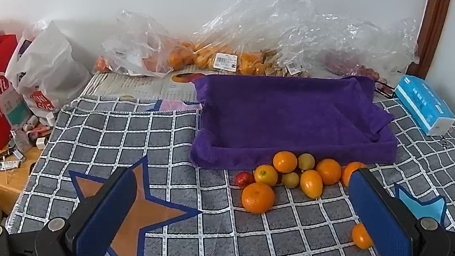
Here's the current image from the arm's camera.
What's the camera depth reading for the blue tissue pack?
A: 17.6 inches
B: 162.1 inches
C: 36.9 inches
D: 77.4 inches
A: 17.6 inches
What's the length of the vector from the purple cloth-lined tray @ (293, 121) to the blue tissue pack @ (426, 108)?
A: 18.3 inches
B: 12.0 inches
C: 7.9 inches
B: 12.0 inches
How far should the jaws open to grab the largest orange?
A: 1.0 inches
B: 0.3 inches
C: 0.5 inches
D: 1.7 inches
D: 1.7 inches
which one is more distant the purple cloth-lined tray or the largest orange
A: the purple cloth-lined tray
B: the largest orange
A: the purple cloth-lined tray
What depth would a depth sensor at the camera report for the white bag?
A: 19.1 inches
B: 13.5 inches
A: 19.1 inches
